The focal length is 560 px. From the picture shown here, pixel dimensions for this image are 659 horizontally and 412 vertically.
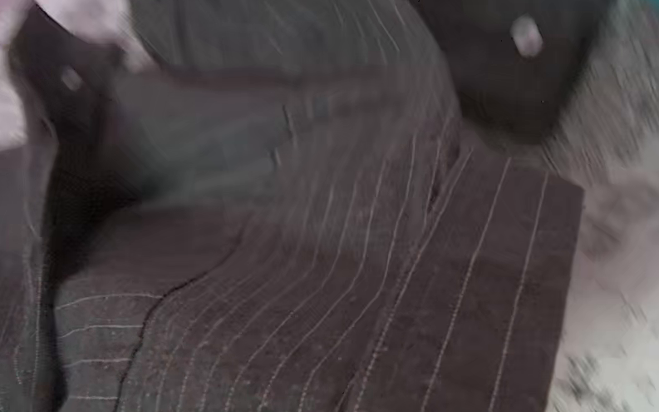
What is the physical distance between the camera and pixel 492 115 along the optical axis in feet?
0.822

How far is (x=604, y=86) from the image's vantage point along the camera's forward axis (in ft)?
0.748

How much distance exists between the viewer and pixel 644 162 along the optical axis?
21.0 cm

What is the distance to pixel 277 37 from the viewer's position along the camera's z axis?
29.8 cm

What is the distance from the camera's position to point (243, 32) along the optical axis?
0.314 meters

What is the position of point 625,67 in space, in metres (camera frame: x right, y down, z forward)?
(0.125, -0.055, 0.224)

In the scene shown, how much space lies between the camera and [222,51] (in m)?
0.323

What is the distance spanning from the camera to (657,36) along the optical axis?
0.219 meters

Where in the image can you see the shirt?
(268, 360)

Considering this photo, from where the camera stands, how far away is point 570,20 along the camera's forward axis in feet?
0.783

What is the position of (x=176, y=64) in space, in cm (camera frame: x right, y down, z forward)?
(-7.9, -7.0, 34.6)
